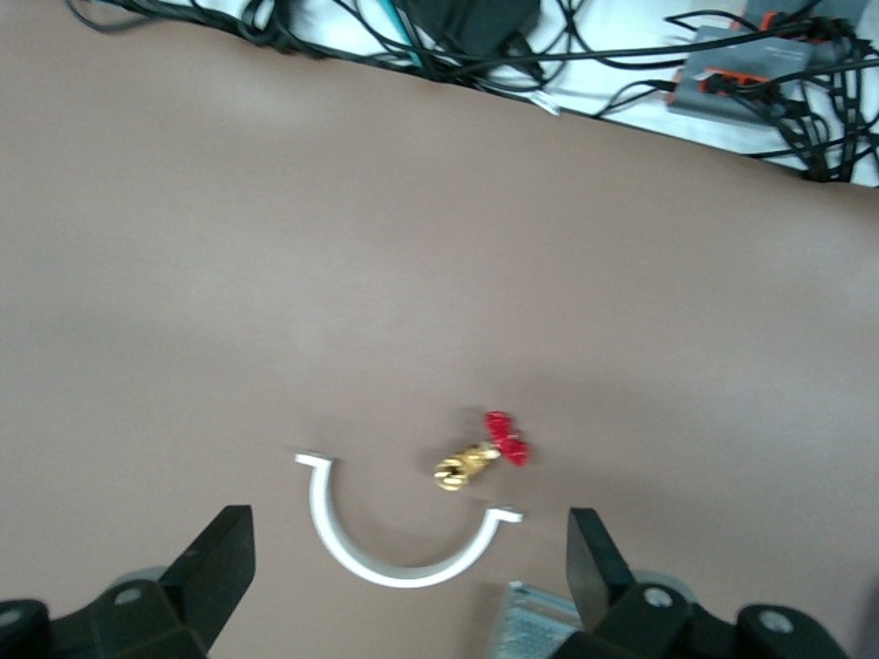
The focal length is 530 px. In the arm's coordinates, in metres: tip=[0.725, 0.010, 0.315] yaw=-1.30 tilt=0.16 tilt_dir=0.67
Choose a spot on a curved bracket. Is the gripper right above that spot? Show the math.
Curved bracket: pixel (389, 575)
Where the gripper would land: (455, 425)
Offset right in the image ~ -0.060 m
Offset up in the image ~ -0.129 m
Image right, in the arm's axes = (cos(yaw), sin(yaw)) = (cos(-1.30), sin(-1.30)) = (0.267, -0.964)
Image up, in the arm's axes = (-sin(yaw), cos(yaw)) = (0.964, 0.267)
Move = offset right * image right + offset up * image up = -0.060 * (0.267, -0.964) + (-0.129) * (0.964, 0.267) = (-0.140, 0.023) m
Target = tip + move = (0.725, 0.010) + (-0.140, 0.023) = (0.585, 0.033) m
Length of the move = sqrt((-0.140)**2 + 0.023**2) = 0.142 m
Lined up (within 0.02 m)? 0.142 >= 0.02, so no
